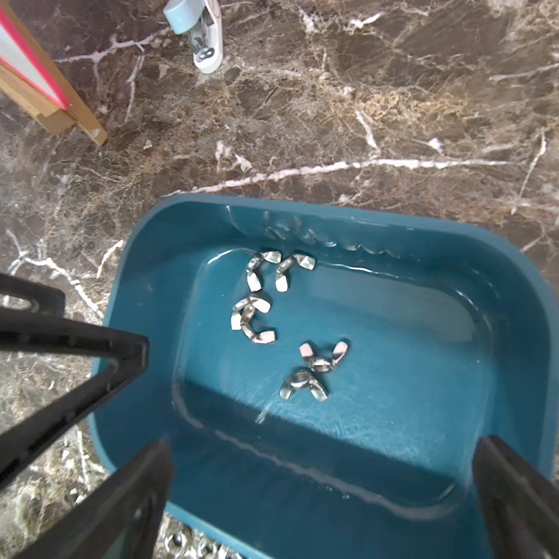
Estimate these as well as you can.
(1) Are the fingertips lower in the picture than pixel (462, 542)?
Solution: no
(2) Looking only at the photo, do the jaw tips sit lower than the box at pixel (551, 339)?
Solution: yes
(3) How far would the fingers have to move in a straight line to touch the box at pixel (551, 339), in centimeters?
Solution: 10.3 cm
